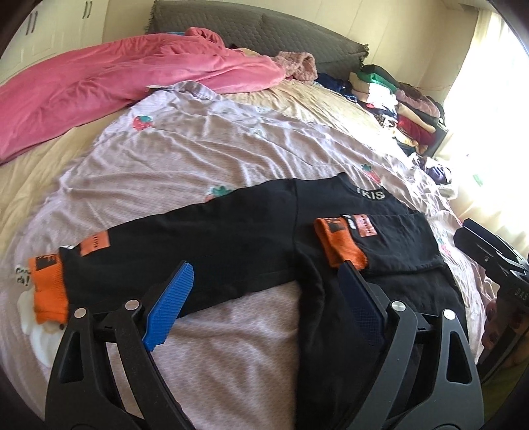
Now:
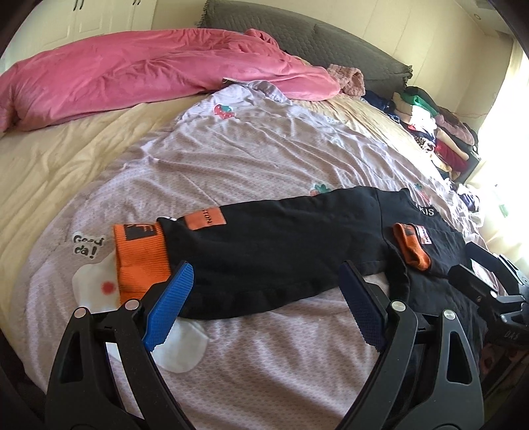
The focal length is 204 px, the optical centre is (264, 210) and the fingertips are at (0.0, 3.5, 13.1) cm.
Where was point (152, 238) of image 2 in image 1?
[53, 267]
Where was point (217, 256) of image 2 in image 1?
[94, 279]
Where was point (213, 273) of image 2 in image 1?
[92, 295]
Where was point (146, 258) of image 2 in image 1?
[49, 284]
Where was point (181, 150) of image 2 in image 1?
[89, 175]
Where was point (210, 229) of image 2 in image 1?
[95, 253]
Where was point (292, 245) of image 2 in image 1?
[165, 263]
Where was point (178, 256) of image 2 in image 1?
[69, 281]
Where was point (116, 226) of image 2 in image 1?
[31, 258]
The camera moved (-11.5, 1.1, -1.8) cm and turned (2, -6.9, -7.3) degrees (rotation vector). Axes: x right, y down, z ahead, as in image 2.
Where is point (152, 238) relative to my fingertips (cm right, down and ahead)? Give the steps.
Match in image 1: (53, 267)
Lens distortion: too large to triangulate
Estimated depth ~ 16.3 cm
Right of the camera ~ -10.0 cm
Down from the camera ~ 2.5 cm
Offset = (right, down, depth) - fingertips = (-10.0, 2.5, 16.3) - (0.0, 3.5, 13.1) = (-10.0, -1.0, 3.2) cm
Between the fingers? no
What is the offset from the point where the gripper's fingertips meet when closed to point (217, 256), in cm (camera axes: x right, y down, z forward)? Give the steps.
Match in image 1: (94, 279)
Lens distortion: too large to triangulate
Estimated depth ~ 17.7 cm
Right of the camera ~ -4.2 cm
Down from the camera ~ 4.1 cm
Offset = (right, down, depth) - fingertips = (-4.2, 4.1, 17.7) - (0.0, 3.5, 13.1) = (-4.2, 0.6, 4.6) cm
Between the fingers? no
